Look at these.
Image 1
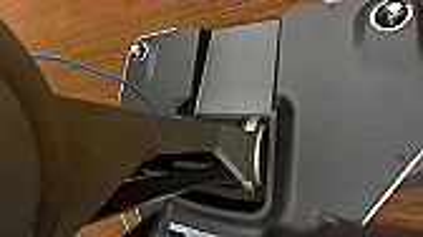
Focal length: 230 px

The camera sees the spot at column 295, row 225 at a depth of 36.2cm.
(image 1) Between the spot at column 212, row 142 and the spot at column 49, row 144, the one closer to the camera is the spot at column 49, row 144.
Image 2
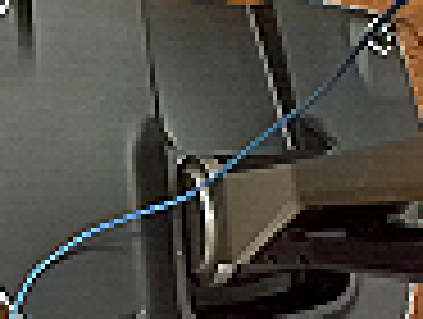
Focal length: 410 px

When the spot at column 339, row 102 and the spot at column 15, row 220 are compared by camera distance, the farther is the spot at column 339, row 102.
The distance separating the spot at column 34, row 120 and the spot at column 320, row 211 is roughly 28.1cm.
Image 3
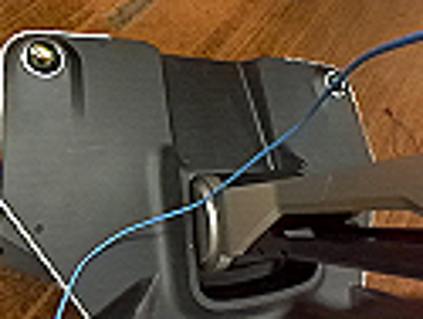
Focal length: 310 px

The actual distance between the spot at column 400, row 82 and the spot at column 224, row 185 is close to 117.3cm.
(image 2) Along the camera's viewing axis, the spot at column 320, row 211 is 30.6cm out.
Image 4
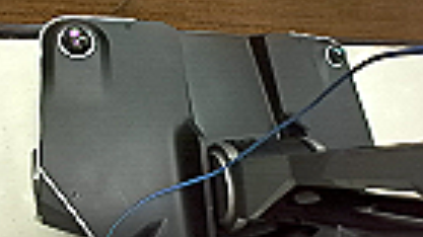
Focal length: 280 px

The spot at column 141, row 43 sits 46.5cm from the camera.
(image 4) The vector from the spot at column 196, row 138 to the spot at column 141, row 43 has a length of 18.6cm.
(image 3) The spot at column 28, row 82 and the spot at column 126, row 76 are 13.1cm apart.
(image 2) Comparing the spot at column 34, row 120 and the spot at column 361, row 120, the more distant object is the spot at column 361, row 120.
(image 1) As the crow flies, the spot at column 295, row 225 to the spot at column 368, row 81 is 26.2cm.
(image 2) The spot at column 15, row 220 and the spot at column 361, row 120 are 45.2cm apart.
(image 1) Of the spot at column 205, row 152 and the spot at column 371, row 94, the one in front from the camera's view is the spot at column 205, row 152.
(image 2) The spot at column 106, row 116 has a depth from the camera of 42.5cm.
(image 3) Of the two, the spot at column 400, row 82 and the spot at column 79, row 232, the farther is the spot at column 400, row 82.
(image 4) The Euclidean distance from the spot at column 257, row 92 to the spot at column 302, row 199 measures 28.1cm.
